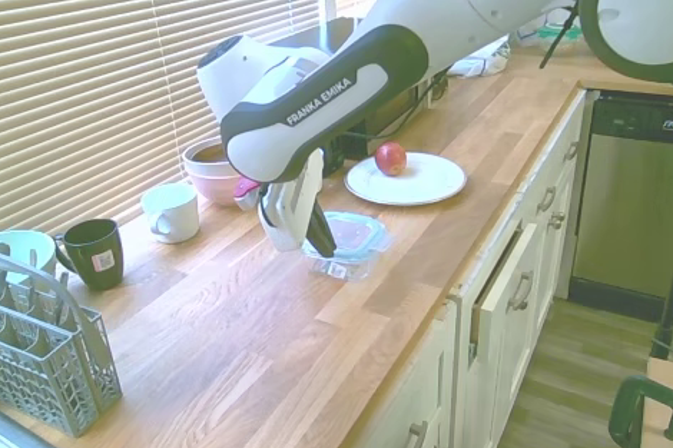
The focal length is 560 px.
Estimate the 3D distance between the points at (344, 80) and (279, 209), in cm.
24.8
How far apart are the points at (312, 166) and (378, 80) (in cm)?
34.7
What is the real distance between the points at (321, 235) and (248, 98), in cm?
28.9
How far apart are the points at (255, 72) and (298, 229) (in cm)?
21.1
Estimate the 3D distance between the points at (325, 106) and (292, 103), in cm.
3.3
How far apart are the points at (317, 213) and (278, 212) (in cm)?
13.0
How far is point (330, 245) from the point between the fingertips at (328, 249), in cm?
2.1
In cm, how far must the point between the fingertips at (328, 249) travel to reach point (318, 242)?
3.1
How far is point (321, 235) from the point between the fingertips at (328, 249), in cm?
4.7
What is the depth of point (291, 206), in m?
0.74
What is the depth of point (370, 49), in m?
0.48
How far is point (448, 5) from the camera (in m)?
0.46
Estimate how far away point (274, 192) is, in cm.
71.7
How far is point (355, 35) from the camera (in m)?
0.50
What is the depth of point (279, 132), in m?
0.55
